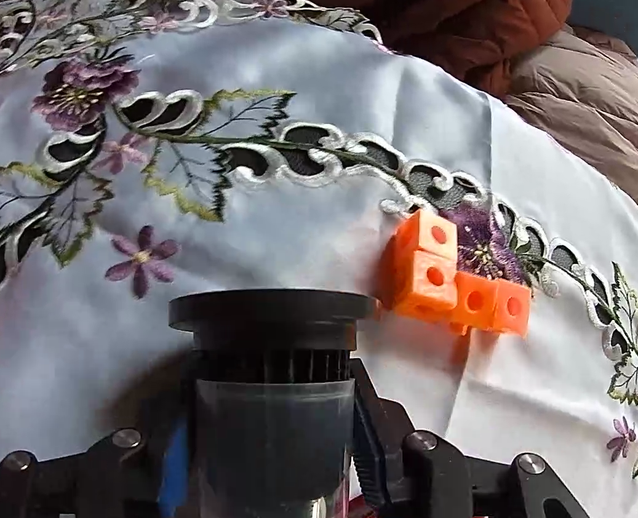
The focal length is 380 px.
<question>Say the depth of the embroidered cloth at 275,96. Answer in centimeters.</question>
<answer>18.6 centimeters</answer>
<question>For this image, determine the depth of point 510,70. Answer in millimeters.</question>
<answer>384 millimeters</answer>
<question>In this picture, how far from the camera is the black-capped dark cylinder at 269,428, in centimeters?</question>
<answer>7.8 centimeters</answer>
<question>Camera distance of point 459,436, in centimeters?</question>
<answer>13.2 centimeters</answer>
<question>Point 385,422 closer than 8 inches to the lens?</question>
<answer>yes</answer>
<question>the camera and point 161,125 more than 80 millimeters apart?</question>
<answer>yes</answer>
